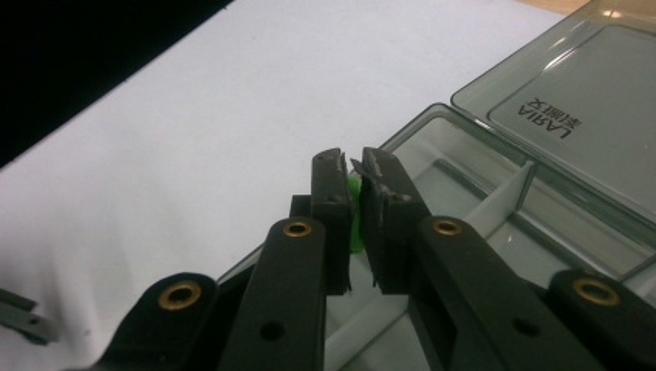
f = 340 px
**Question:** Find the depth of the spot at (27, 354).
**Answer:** ~8.0 inches

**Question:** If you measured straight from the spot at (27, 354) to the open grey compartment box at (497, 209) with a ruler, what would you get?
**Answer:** ~10.9 inches

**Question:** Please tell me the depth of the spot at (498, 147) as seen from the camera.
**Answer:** ~5.5 inches

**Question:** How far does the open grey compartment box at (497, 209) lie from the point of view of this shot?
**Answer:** ~5.4 inches

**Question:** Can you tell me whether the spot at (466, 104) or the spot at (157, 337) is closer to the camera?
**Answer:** the spot at (157, 337)

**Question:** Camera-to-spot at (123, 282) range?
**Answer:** ~8.2 inches

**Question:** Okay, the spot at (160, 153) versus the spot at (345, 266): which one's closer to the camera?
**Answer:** the spot at (345, 266)

